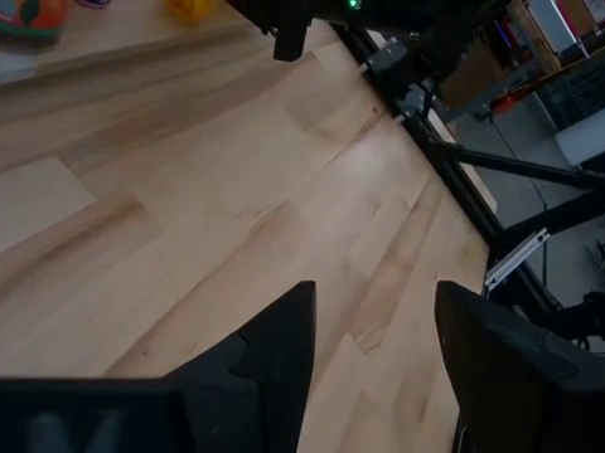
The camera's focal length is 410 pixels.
**What is the depth value of the surface at (x=382, y=125) (cm)? Leave out the unit.**
67.9

**Is the surface at (x=4, y=267) or is the surface at (x=224, y=320) the farther one from the camera?**
surface at (x=224, y=320)

**I want to know how far the surface at (x=382, y=125) is from the surface at (x=224, y=320). Answer in cm. Leave out the unit.**
46.4

**which one closer to camera, the surface at (x=586, y=194) or the surface at (x=604, y=262)?**
surface at (x=586, y=194)

**From this vantage point, how far off is the surface at (x=551, y=303) (cm)? Leave out the unit.**
80.1

**distance camera the surface at (x=19, y=179)
Answer in cm. Leave out the unit.**
28.6

**how far apart the surface at (x=604, y=262) and the surface at (x=4, y=267)
Answer in cm. Leave out the unit.**
594.6

